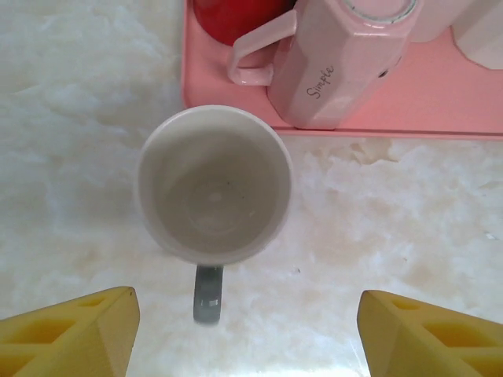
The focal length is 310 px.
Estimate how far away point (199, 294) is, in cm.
15.7
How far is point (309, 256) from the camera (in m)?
0.254
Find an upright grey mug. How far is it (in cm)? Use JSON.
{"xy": [214, 184], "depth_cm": 25.0}
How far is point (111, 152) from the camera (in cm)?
25.3
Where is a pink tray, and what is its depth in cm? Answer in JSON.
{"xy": [440, 110], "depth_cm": 28.7}
